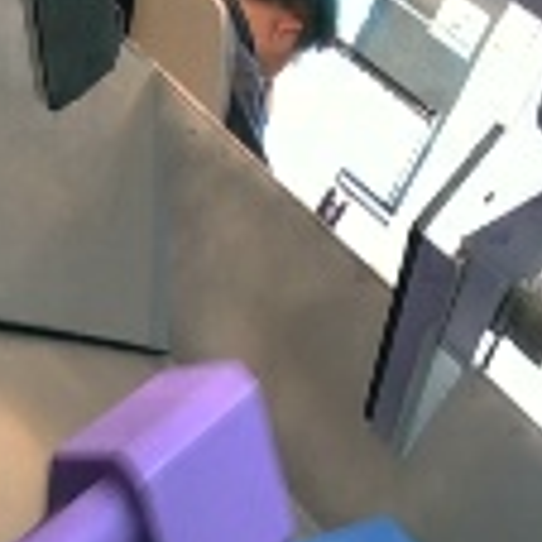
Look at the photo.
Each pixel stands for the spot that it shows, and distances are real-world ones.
what is distance between the spot at (539,539) and the spot at (112,534) Answer: approximately 45.4 cm
Which is more close to camera, the spot at (112,534) or the spot at (410,40)? Answer: the spot at (112,534)
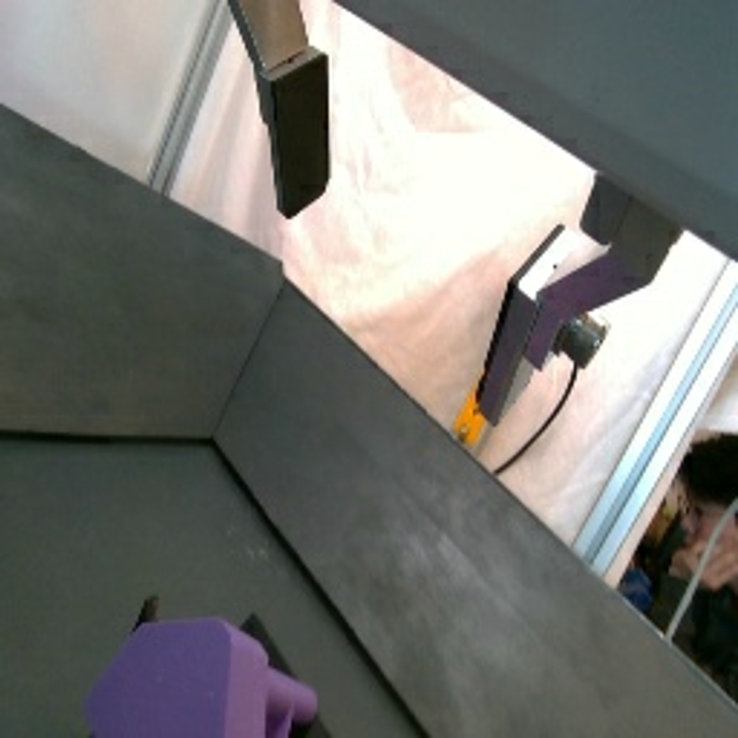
what is distance between the spot at (399,266) and the spot at (690,707) Answer: approximately 49.8 cm
Which is more close to camera, the spot at (341,258) or the spot at (266,384)? Answer: the spot at (266,384)
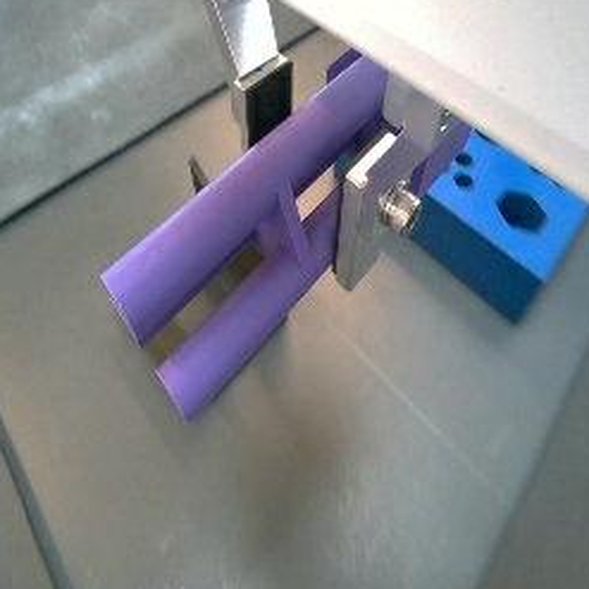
what is distance between the spot at (499,530) and the spot at (120,48) Answer: approximately 55.1 cm
Which is more close to camera, the spot at (454,22) or the spot at (356,451)? Answer: the spot at (454,22)
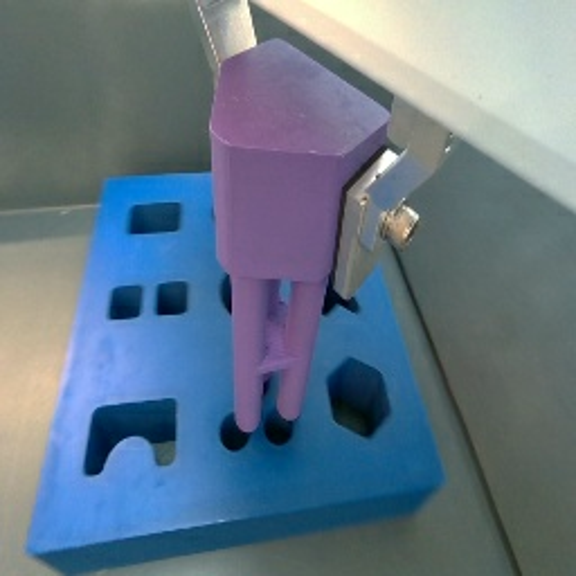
what is distance between the spot at (352,550) and the spot at (264,118) Answer: approximately 21.3 cm
Which is more close to camera, the spot at (264,118) or the spot at (59,210)? Answer: the spot at (264,118)
